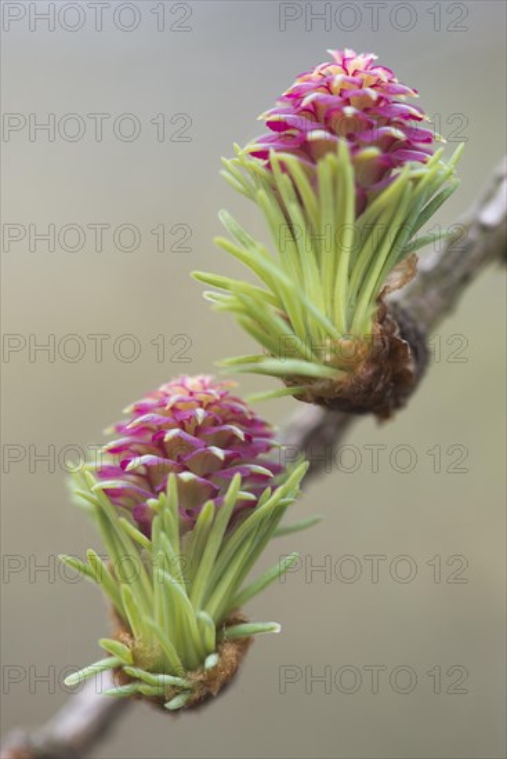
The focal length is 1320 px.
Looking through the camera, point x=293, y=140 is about eighty-three millimetres away.
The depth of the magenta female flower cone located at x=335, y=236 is eighty-six millimetres.
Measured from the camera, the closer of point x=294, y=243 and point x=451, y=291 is point x=294, y=243.
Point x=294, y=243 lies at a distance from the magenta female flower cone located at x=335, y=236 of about three millimetres.
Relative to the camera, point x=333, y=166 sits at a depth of eighty-two millimetres.
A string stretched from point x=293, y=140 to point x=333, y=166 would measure three millimetres.
